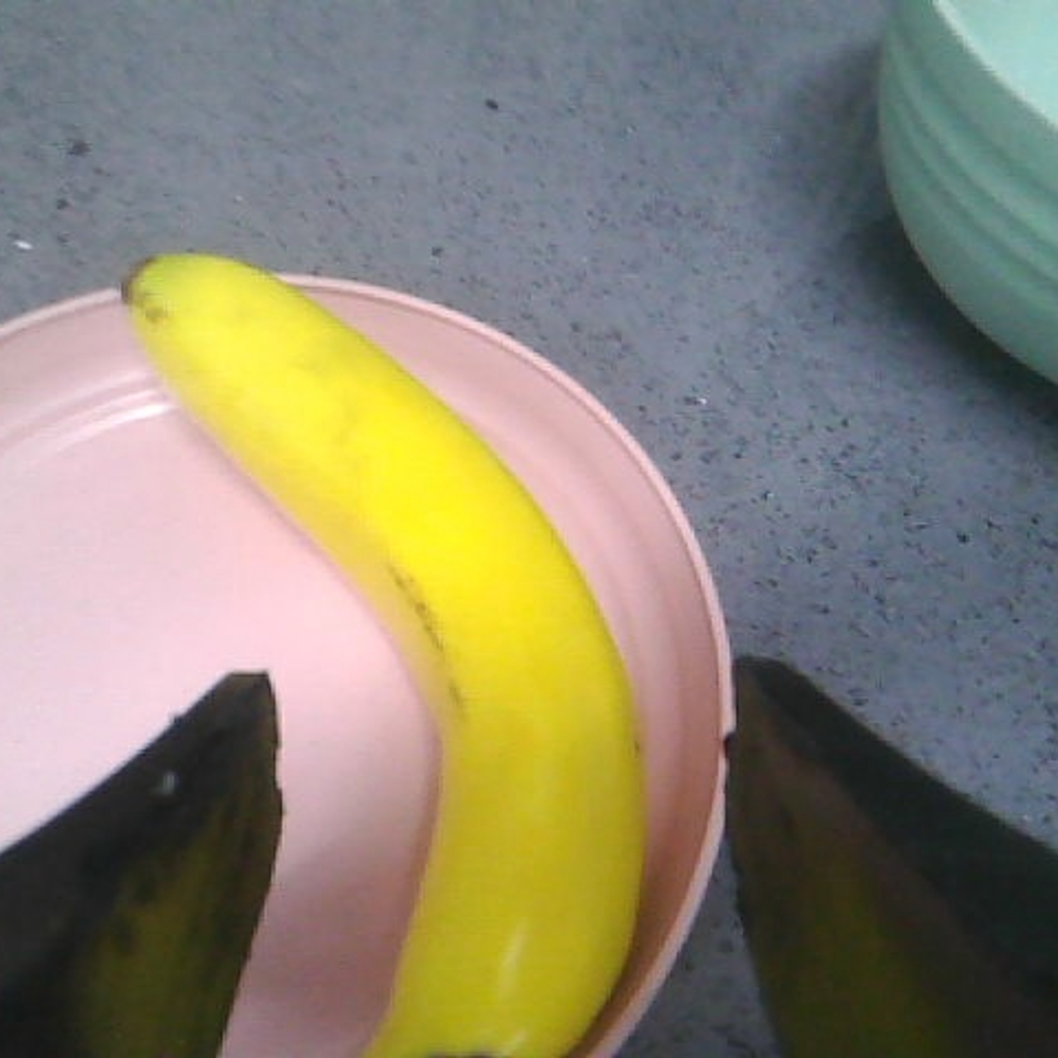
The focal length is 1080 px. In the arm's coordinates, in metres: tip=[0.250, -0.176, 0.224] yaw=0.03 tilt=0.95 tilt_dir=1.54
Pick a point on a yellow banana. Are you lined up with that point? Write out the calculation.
Yellow banana: at (530, 887)
Where the gripper would land if it went straight down: (446, 923)
Offset right in the picture ≈ 0.012 m
Offset up in the picture ≈ 0.005 m
Picture right, in the arm's axes = (cos(yaw), sin(yaw)) = (cos(0.03), sin(0.03)) = (1.000, 0.030)
Picture up, in the arm's axes = (-sin(yaw), cos(yaw)) = (-0.030, 1.000)
Move = offset right × picture right + offset up × picture up = 0.012 × (1.000, 0.030) + 0.005 × (-0.030, 1.000) = (0.012, 0.005) m
Target = tip + move = (0.250, -0.176) + (0.012, 0.005) = (0.262, -0.171) m
Distance to move = √(0.012² + 0.005²) = 0.013 m
Lined up (within 0.02 m)? 0.013 < 0.02, so yes
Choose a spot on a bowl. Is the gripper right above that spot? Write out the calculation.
Bowl: at (36, 563)
Where the gripper would land if it went straight down: (446, 923)
Offset right in the picture ≈ -0.088 m
Offset up in the picture ≈ 0.079 m
Picture right, in the arm's axes = (cos(yaw), sin(yaw)) = (cos(0.03), sin(0.03)) = (1.000, 0.030)
Picture up, in the arm's axes = (-sin(yaw), cos(yaw)) = (-0.030, 1.000)
Move = offset right × picture right + offset up × picture up = -0.088 × (1.000, 0.030) + 0.079 × (-0.030, 1.000) = (-0.090, 0.076) m
Target = tip + move = (0.250, -0.176) + (-0.090, 0.076) = (0.160, -0.100) m
Distance to move = √((-0.090)² + 0.076²) = 0.118 m
Lined up (within 0.02 m)? 0.118 ≥ 0.02, so no
